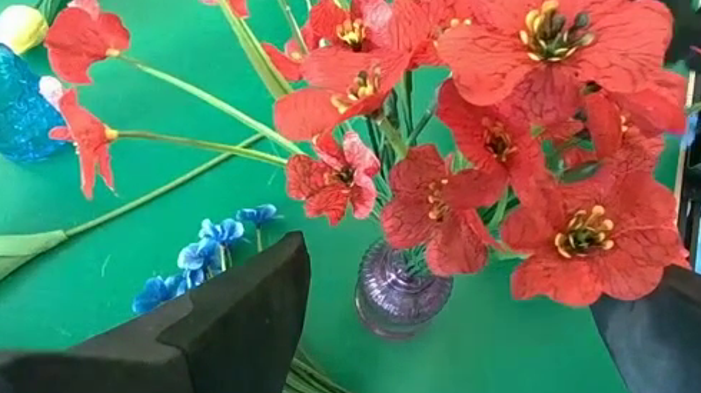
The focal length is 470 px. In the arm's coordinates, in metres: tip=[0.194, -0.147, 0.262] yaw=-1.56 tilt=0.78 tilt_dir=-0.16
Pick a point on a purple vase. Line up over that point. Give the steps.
Purple vase: pixel (402, 290)
Spot straight below the gripper: (450, 253)
Gap right in the picture ≈ 0.013 m (as if seen from straight overhead; perspective puts the point's pixel left of the landing spot)
Gap up in the picture ≈ 0.020 m (as if seen from straight overhead; perspective puts the point's pixel below the landing spot)
Picture right, in the arm's axes = (cos(yaw), sin(yaw)) = (cos(-1.56), sin(-1.56)) = (0.011, -1.000)
Picture up, in the arm's axes = (-sin(yaw), cos(yaw)) = (1.000, 0.011)
Move = gap right · picture right + gap up · picture up = 0.013 · (0.011, -1.000) + 0.020 · (1.000, 0.011) = (0.020, -0.013) m
New position = tip + move = (0.194, -0.147) + (0.020, -0.013) = (0.214, -0.160) m
Length of the move = √(0.020² + (-0.013)²) = 0.024 m
Lined up before the move (within 0.02 m)? 0.024 ≥ 0.02, so no
